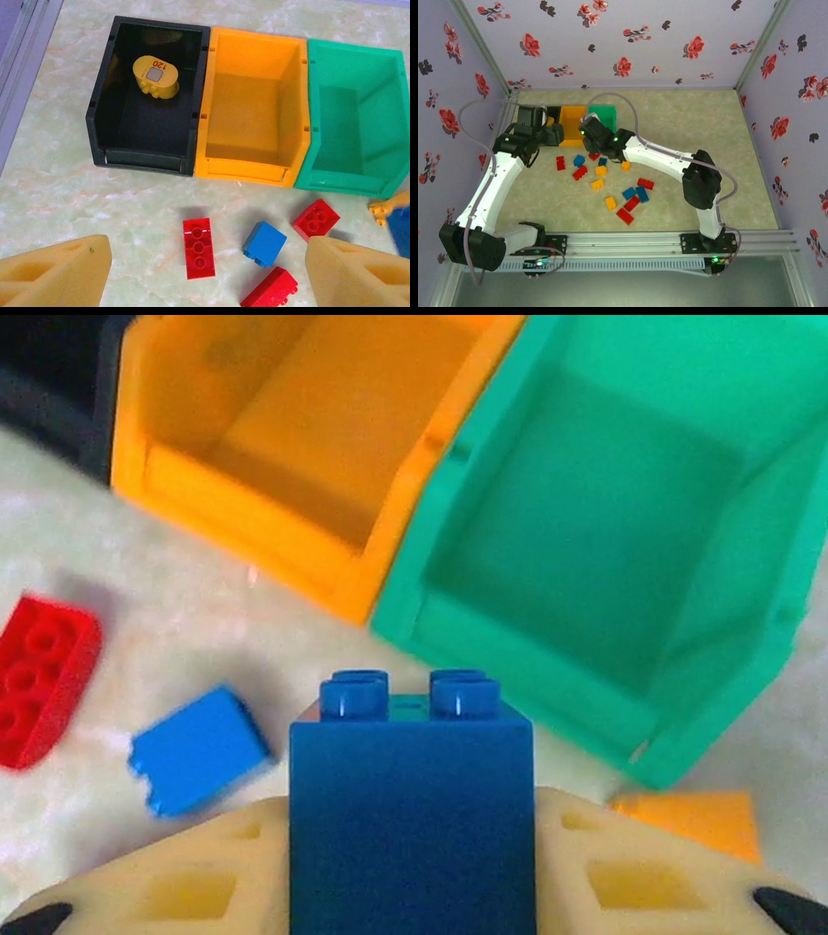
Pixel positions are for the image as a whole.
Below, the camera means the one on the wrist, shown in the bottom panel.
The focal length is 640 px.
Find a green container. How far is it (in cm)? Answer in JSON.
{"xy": [524, 657], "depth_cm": 22.4}
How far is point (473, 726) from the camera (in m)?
0.080
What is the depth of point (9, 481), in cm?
29.5
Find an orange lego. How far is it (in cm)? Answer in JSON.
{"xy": [694, 821], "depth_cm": 21.7}
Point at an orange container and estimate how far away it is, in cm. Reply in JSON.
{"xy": [246, 534], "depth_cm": 24.6}
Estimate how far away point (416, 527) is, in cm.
21.3
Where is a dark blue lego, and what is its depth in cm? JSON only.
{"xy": [411, 829], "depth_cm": 7.9}
